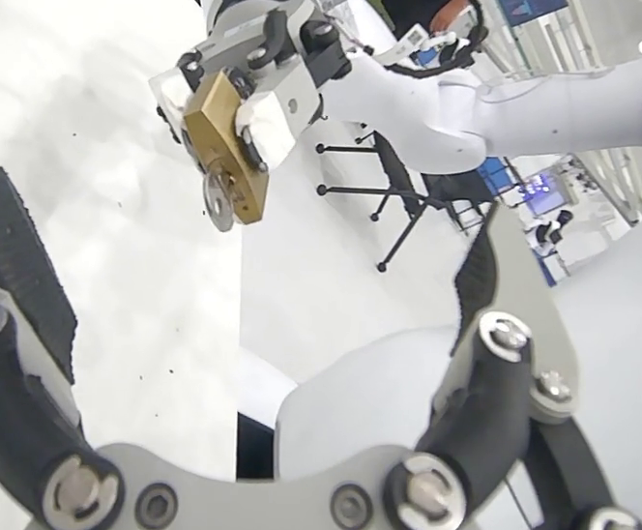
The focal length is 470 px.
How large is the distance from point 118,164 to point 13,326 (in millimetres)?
295

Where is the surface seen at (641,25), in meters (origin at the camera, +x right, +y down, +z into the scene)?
(3.437, -2.509, 4.783)

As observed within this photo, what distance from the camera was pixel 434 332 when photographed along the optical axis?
0.447 metres

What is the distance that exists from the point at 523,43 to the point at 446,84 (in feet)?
17.681

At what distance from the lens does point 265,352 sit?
1.556 meters

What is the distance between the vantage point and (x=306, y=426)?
451 millimetres

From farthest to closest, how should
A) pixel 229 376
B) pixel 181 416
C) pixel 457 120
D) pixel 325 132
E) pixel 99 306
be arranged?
pixel 325 132 > pixel 457 120 > pixel 229 376 > pixel 181 416 > pixel 99 306

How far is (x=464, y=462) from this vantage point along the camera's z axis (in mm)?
70

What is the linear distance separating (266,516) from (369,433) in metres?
0.365

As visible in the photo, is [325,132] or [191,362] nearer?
[191,362]

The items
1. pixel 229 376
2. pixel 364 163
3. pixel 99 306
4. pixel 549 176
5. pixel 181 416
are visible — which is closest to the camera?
pixel 99 306

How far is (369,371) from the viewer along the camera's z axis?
44.0 centimetres

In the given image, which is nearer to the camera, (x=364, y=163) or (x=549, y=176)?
(x=364, y=163)

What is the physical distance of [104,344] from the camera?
0.272m

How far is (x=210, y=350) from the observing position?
13.86 inches

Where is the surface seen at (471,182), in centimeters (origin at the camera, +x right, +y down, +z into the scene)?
(90.9, -49.9, 285.6)

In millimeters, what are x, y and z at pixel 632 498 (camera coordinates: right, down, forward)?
(196, 146, 326)

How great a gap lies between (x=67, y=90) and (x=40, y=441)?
0.333m

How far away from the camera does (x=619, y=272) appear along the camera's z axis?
14.73 inches

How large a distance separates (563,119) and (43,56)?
508mm

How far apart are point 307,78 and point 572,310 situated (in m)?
0.312

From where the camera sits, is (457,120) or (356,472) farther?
(457,120)

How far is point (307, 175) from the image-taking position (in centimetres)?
259.0
